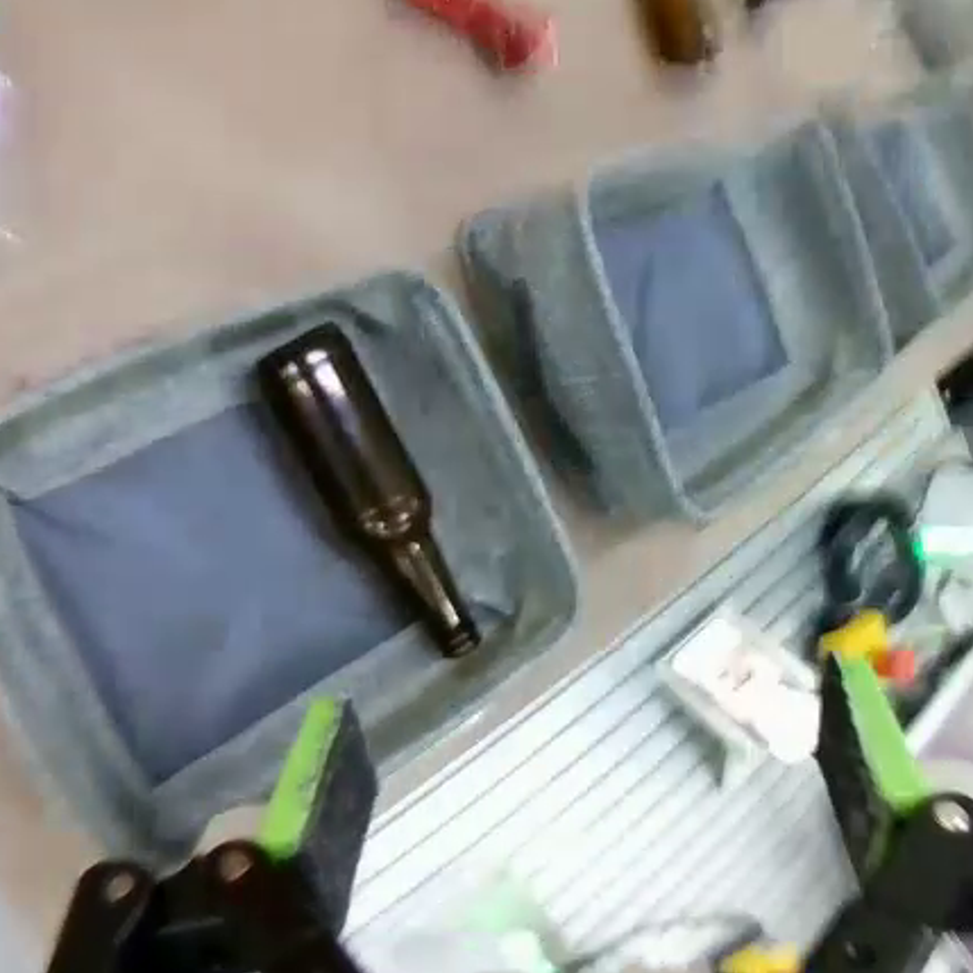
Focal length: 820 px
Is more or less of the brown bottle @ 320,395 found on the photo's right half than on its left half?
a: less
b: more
a: less
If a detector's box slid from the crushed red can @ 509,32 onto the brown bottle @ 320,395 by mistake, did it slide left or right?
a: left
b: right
a: left
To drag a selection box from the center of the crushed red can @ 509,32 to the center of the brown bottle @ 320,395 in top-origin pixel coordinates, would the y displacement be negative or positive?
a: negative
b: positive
b: positive
